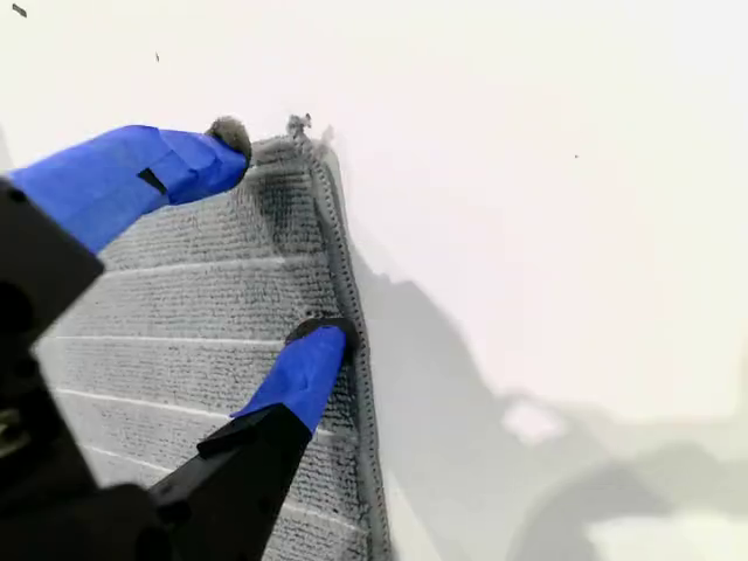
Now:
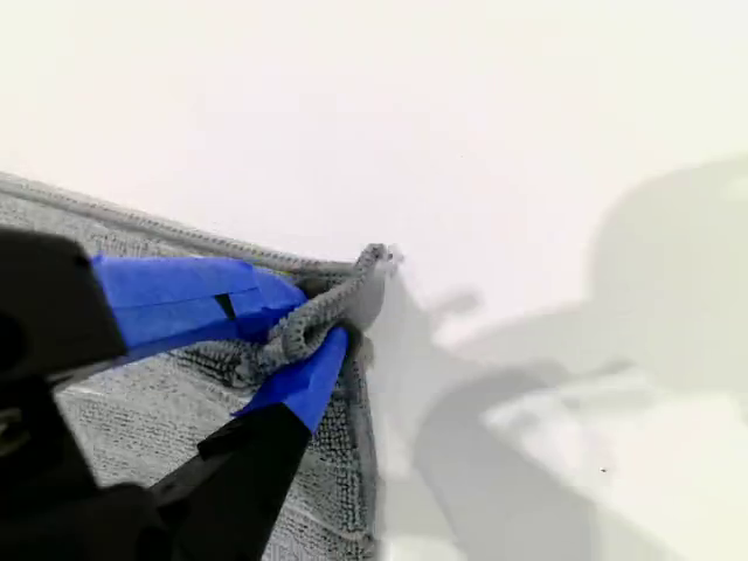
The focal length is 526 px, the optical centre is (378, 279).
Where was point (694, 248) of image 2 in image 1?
out of view
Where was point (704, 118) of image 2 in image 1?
out of view
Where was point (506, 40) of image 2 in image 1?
out of view
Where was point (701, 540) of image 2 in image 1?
out of view
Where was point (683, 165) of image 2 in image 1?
out of view
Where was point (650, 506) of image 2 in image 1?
out of view
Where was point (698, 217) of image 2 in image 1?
out of view
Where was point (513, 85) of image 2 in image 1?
out of view
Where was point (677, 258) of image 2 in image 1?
out of view
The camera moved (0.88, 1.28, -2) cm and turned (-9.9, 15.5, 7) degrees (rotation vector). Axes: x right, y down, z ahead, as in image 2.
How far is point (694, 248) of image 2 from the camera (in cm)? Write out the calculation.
Match in image 1: out of view, so can't triangulate
Estimated depth: about 12.5 cm
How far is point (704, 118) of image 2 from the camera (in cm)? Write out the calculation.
Match in image 1: out of view, so can't triangulate
Estimated depth: about 11.7 cm
